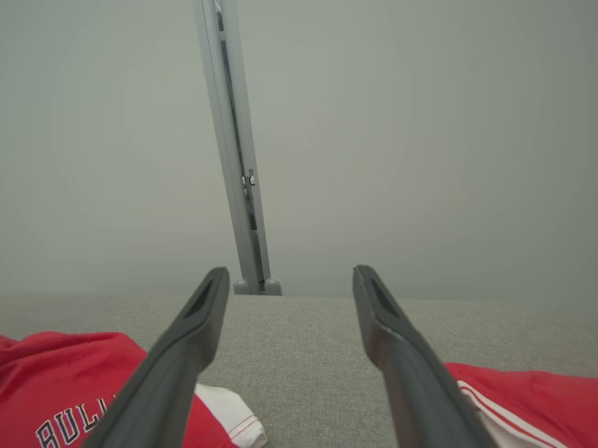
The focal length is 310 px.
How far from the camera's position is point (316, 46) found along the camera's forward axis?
21.47 inches

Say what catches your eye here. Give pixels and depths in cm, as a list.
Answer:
- shorts (45, 386): 20.5 cm

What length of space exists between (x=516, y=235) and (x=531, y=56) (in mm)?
295

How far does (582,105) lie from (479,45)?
188 mm

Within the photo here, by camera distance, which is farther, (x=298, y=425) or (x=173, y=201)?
(x=173, y=201)

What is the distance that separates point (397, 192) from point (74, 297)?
0.583 meters

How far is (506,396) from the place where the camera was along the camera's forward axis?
8.03 inches

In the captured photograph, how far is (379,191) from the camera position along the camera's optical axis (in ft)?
1.970

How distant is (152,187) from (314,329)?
1.730 feet

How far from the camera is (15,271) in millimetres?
849

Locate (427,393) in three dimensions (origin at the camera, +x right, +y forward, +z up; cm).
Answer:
(2.6, 6.1, -3.5)

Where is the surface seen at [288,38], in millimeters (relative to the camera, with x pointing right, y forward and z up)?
(-20, 549, 316)

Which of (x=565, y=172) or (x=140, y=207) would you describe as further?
(x=140, y=207)

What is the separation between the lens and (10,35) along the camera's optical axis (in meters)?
0.625

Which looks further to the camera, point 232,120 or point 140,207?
point 140,207

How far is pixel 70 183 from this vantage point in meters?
0.716

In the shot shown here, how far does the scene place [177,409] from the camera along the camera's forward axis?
61 millimetres

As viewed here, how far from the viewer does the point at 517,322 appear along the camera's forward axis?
0.332 m
